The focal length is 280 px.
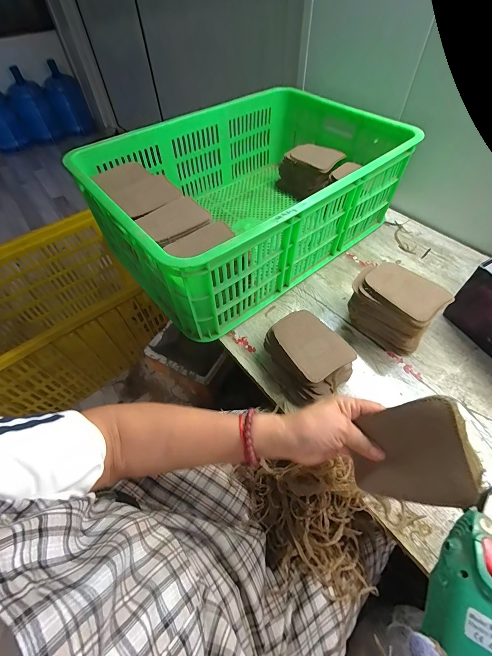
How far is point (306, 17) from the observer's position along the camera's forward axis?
0.72 m

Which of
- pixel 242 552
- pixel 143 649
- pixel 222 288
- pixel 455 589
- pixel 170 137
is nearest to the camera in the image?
pixel 143 649

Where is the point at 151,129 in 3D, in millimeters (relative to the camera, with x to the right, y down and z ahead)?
(-210, -441, 628)

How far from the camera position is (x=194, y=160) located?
29.47 inches

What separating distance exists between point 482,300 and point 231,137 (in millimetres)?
716

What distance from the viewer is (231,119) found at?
74.4 cm

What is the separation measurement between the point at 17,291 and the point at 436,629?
1.44 meters

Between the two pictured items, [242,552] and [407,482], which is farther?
[242,552]

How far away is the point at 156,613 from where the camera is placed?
0.602ft

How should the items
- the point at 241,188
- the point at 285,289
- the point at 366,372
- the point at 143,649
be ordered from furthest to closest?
the point at 241,188
the point at 285,289
the point at 366,372
the point at 143,649

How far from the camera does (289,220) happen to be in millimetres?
433

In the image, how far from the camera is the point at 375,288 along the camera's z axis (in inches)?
18.76

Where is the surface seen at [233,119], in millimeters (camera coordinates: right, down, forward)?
(-32, -551, 749)

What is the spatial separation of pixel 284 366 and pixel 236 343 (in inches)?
4.40

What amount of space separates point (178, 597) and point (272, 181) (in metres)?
0.95

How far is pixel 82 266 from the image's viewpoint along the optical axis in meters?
1.26

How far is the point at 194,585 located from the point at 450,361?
0.51 metres

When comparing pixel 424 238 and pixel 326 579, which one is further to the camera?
pixel 424 238

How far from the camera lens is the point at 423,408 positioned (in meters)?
0.28

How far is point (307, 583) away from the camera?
369 millimetres

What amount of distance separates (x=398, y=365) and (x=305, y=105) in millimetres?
705

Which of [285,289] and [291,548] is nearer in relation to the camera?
[291,548]

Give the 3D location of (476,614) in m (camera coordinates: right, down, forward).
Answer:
(0.144, 0.178, 0.176)
